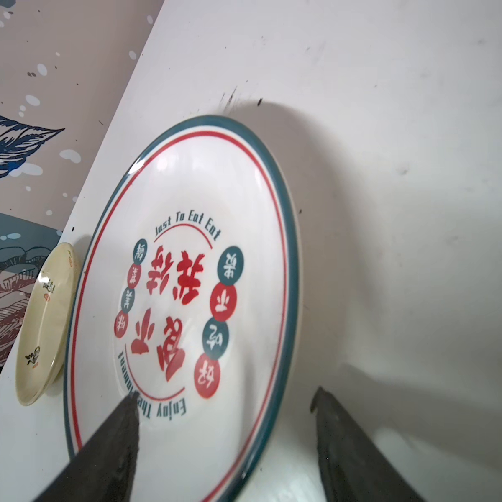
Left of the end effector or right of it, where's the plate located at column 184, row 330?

left

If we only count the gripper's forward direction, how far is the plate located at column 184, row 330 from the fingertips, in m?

approximately 0.055 m

